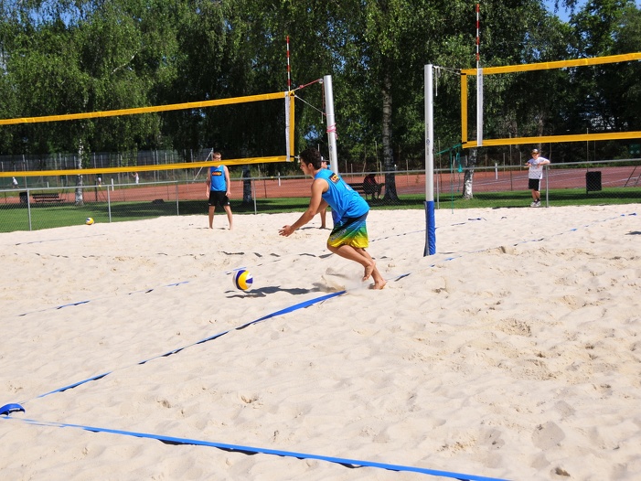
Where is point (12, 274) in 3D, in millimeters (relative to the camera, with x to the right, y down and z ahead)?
(-3611, 402, 8127)

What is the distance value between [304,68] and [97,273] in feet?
36.4

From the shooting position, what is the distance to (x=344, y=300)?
553 centimetres

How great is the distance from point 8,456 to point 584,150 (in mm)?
36565

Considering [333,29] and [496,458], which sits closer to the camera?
[496,458]

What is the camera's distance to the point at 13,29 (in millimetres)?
27740

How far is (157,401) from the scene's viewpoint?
12.0 ft

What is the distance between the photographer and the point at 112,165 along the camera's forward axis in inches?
1329

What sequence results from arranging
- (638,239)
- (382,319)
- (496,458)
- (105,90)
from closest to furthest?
1. (496,458)
2. (382,319)
3. (638,239)
4. (105,90)

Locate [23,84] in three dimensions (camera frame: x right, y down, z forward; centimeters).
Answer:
(-1071, -562, 2498)

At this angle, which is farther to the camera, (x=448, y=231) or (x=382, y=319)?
(x=448, y=231)

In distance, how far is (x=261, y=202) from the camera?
23285mm

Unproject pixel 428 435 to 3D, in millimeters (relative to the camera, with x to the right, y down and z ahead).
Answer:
(462, 836, 2979)

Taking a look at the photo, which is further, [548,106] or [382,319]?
[548,106]

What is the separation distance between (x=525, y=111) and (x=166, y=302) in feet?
56.2

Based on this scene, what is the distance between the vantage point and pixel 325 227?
10.9 metres

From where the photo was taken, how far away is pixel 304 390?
143 inches

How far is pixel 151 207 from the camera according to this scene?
20986mm

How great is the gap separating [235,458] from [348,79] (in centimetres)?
1693

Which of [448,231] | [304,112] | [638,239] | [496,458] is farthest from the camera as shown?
[304,112]

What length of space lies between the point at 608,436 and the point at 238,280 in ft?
12.8

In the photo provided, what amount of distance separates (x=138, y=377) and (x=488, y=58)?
17223 mm

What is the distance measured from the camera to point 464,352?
403 cm
